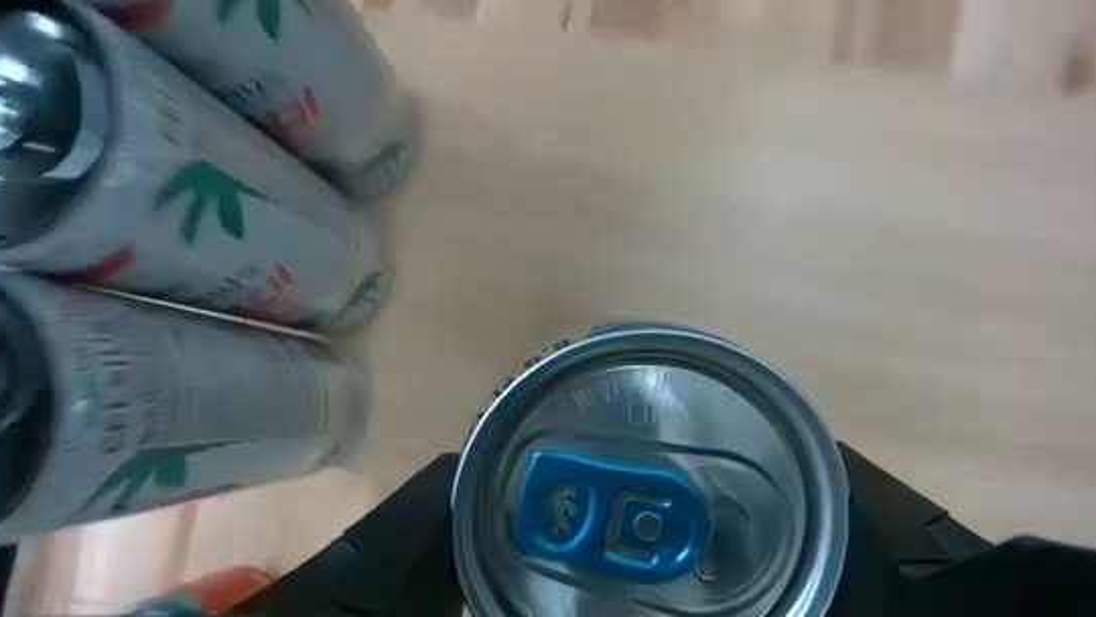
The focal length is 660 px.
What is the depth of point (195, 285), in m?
0.162
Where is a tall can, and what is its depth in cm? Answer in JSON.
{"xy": [72, 163], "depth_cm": 11.9}
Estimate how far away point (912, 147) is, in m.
0.248
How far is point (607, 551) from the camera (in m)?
0.082
